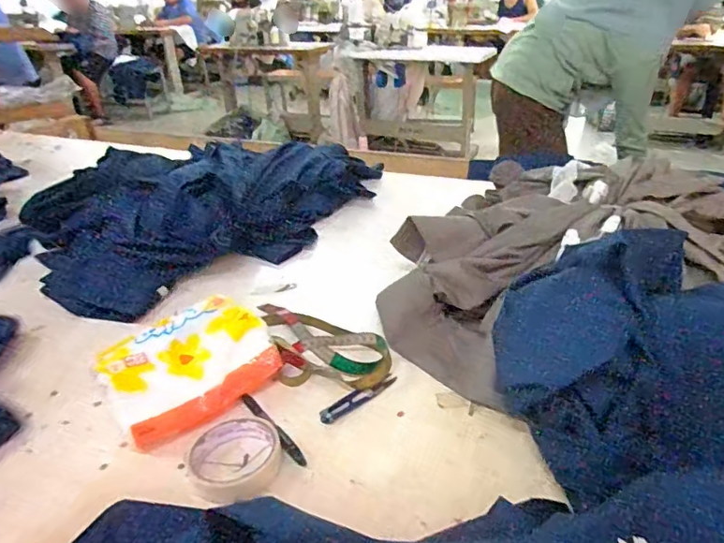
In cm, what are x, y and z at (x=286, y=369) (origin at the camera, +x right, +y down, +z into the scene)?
(-9.0, 11.8, 64.4)

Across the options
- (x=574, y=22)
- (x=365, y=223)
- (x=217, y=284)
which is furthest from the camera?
(x=574, y=22)

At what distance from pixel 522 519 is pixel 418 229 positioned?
437mm

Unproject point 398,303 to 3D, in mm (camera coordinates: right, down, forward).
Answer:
(51, 44, 720)

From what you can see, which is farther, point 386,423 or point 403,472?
point 386,423

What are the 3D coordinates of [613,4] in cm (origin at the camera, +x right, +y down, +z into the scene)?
(72.7, -77.2, 147.3)

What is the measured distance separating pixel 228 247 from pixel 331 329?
295 mm

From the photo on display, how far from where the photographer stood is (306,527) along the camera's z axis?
42.8 cm

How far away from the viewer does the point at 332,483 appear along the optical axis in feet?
1.702

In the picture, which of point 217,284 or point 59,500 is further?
point 217,284

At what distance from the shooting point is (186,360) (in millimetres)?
576

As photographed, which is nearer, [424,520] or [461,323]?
[424,520]

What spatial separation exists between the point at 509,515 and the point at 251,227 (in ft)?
2.161

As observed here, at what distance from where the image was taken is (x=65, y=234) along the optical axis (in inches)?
35.40

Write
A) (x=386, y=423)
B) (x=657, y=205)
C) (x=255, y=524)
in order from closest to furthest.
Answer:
(x=255, y=524) → (x=386, y=423) → (x=657, y=205)

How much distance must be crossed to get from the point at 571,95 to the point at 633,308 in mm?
1284

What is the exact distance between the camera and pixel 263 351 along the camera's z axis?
2.066 feet

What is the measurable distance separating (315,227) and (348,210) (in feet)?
0.397

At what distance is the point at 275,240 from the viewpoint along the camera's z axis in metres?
0.948

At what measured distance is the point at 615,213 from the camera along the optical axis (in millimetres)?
692

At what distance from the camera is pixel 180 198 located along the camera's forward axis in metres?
0.930

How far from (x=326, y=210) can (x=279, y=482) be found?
66.0 cm

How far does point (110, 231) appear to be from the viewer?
0.875 metres
